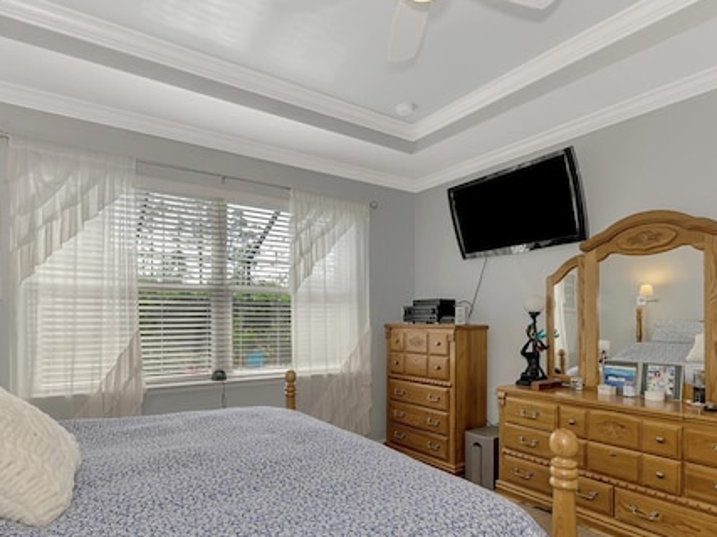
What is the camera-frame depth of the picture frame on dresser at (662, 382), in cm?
272.9
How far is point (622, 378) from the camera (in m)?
2.91
